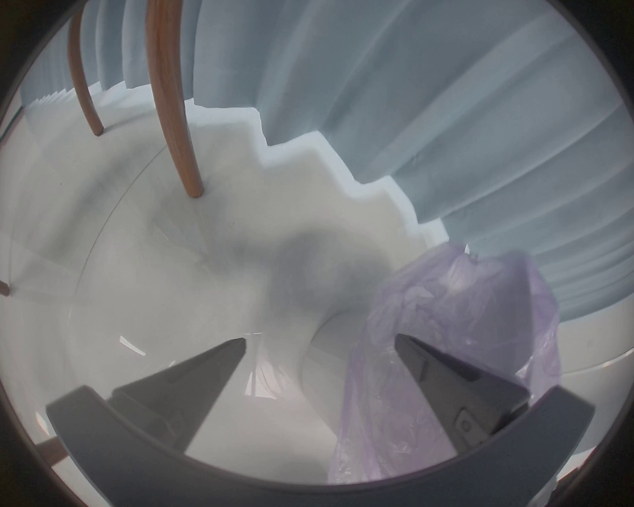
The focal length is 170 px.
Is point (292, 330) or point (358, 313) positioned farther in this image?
point (358, 313)

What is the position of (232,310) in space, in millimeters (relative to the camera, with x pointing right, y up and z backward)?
(-110, -73, -203)

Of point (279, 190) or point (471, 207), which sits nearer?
point (279, 190)

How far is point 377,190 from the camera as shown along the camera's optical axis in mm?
396

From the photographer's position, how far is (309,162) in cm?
32.9

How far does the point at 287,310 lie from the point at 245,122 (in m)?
0.38

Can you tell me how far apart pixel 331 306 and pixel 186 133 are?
294 millimetres

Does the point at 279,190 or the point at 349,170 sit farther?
the point at 349,170

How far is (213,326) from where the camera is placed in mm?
187

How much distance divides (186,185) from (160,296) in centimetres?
15.0

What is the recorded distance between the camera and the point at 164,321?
162 mm

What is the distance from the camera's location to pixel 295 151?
322 mm

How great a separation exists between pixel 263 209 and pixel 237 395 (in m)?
0.27

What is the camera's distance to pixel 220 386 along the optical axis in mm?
67

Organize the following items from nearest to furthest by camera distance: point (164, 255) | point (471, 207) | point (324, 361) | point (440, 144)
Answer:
1. point (164, 255)
2. point (324, 361)
3. point (440, 144)
4. point (471, 207)

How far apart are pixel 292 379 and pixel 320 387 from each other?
47 millimetres

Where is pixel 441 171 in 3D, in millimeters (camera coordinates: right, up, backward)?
(273, 180, -300)

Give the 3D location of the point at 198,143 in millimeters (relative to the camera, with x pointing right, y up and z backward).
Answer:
(-217, 201, -240)

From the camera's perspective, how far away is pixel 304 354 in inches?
8.79

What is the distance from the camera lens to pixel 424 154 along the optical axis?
31.2 cm

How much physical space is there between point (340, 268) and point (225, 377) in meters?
0.24

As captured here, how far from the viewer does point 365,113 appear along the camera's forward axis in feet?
0.81

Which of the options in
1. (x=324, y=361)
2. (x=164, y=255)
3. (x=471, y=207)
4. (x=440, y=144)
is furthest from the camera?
(x=471, y=207)
